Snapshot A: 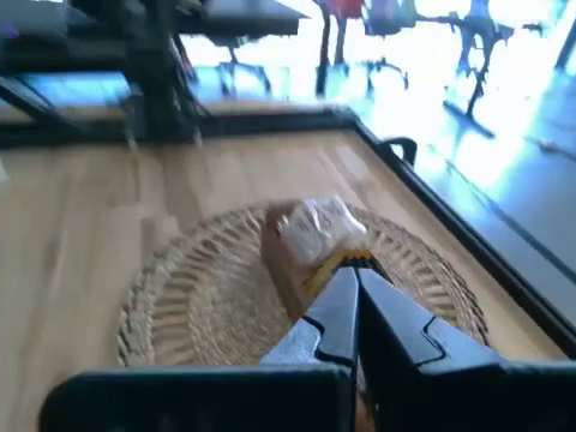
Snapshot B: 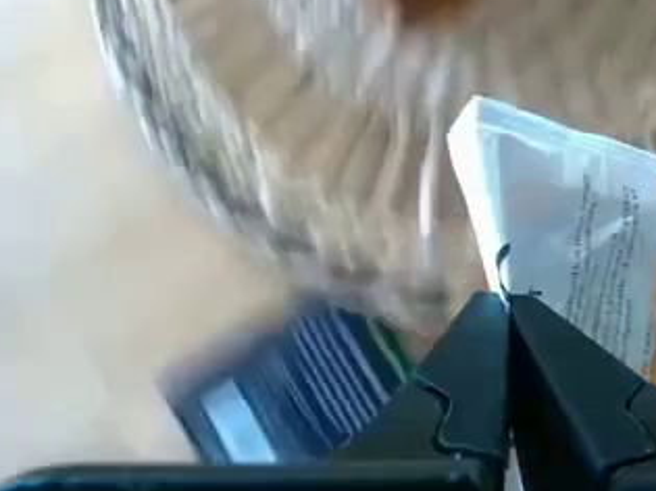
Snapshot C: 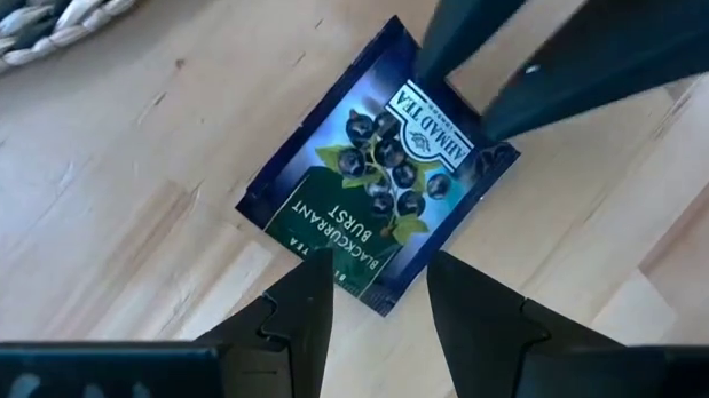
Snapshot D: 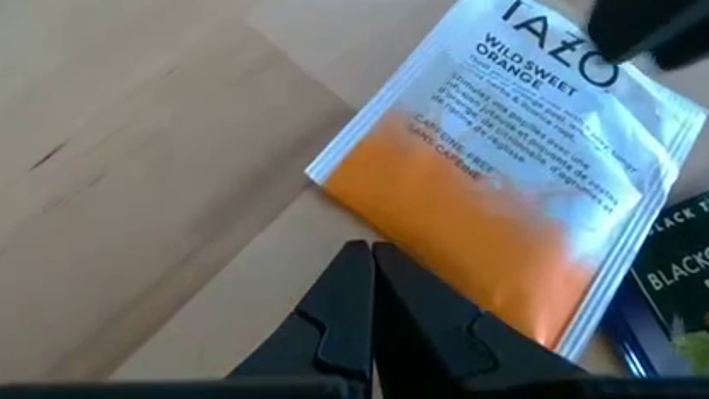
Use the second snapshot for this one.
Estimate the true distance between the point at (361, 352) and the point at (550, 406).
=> I'd say 0.5 ft.
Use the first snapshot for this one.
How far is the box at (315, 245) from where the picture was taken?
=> Roughly 1.3 ft from the viewpoint.
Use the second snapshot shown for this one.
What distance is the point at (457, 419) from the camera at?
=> Roughly 0.2 ft from the viewpoint.
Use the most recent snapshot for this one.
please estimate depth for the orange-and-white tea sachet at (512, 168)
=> Around 0.4 ft.
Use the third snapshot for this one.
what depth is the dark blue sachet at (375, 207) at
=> I'd say 0.4 ft.
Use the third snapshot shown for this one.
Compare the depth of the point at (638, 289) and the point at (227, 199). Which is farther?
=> The point at (638, 289) is the farther one.
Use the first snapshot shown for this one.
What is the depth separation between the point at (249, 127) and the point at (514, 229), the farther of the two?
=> I'd say 4.2 ft.
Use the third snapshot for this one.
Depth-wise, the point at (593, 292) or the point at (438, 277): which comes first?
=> Going with the point at (438, 277).
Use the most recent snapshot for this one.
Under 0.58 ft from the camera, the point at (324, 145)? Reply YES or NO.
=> YES.
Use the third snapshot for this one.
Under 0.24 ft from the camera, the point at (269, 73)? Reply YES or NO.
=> NO.
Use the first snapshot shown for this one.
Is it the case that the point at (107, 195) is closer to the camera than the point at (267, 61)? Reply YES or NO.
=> YES.
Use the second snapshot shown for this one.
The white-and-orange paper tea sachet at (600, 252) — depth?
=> Looks like 0.4 ft.
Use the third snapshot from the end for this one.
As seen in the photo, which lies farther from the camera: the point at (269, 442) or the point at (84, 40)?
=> The point at (84, 40) sits farther back.
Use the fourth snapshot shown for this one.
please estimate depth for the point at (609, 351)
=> 0.4 ft, roughly.
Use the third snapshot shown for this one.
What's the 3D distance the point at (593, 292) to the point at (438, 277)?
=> Close to 0.4 ft.
